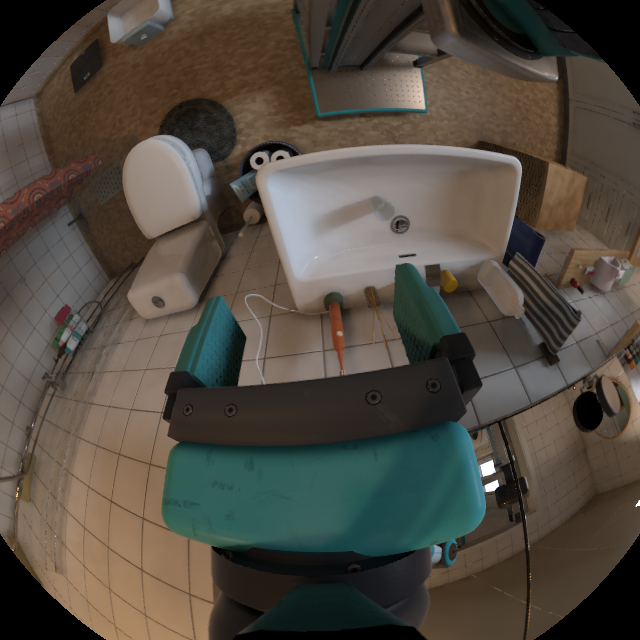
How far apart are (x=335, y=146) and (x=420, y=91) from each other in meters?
0.554

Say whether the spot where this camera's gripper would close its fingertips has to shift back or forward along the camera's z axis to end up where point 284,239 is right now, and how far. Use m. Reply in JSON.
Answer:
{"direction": "forward", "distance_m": 0.345}

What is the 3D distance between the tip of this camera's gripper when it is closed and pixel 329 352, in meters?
0.422

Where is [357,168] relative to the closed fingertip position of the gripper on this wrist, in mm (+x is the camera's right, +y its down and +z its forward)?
(84, -311, 282)

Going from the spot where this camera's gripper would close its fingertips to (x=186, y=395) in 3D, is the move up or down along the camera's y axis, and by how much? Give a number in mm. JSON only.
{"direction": "down", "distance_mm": 36}

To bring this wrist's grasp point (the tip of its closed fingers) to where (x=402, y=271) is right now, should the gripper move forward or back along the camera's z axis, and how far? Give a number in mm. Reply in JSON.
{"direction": "back", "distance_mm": 23}

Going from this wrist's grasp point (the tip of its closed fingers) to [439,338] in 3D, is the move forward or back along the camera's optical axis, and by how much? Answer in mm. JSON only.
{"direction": "back", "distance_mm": 54}

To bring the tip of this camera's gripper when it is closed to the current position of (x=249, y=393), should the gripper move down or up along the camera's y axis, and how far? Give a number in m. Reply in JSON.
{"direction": "down", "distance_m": 0.032}

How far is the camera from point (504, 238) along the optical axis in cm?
46.1

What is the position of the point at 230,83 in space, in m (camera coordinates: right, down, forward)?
(-0.454, -1.200, 0.670)

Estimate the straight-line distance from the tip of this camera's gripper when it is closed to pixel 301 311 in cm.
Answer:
50.0

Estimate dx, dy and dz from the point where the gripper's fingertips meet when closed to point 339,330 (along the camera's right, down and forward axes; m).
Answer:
(0.048, 0.032, 0.381)

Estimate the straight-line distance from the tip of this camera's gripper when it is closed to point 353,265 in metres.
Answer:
0.452

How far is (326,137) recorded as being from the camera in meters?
0.953

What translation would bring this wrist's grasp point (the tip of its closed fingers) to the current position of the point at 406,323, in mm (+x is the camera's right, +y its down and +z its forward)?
(47, 10, -22)

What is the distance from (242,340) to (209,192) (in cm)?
125.3

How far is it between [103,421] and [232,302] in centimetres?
64.3

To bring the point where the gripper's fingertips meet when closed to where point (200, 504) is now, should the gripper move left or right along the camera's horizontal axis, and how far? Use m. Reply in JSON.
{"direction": "left", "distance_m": 0.028}

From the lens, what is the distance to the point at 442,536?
0.102 ft

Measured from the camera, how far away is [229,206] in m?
1.202
